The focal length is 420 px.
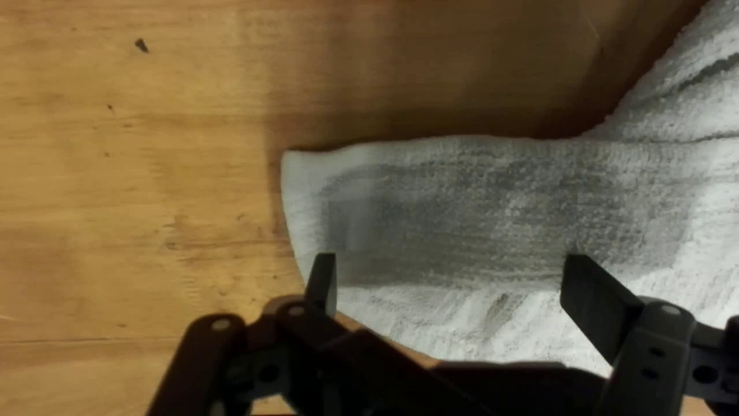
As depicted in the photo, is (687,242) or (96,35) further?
(687,242)

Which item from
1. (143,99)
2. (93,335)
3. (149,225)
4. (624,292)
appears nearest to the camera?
(624,292)

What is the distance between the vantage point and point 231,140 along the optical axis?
15.8 centimetres

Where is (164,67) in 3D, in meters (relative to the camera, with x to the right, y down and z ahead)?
(-0.070, -0.048, 0.143)

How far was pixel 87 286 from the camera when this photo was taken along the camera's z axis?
0.201 meters

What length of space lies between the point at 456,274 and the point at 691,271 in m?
0.099

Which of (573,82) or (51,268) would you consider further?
(51,268)

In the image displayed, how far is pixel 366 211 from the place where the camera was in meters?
0.167

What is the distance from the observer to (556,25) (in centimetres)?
13.5

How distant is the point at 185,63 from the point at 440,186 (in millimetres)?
98

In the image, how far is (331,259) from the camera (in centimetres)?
14.8

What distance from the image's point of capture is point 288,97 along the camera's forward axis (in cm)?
14.9

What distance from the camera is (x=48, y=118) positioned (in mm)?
153

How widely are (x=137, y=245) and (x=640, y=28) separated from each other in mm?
209

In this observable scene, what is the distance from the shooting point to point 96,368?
0.769 feet

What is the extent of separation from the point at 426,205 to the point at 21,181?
0.526 feet

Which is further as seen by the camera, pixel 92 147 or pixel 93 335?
pixel 93 335

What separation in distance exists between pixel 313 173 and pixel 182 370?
8.7 centimetres

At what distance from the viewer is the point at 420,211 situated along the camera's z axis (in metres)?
0.163

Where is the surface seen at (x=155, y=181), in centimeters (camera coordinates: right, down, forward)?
(-8.5, -1.2, 16.8)

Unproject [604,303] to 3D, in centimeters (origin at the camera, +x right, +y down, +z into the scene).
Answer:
(7.3, 2.9, 13.2)

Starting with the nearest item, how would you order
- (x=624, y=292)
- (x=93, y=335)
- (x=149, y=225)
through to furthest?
(x=624, y=292), (x=149, y=225), (x=93, y=335)

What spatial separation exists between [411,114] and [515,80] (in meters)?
0.037
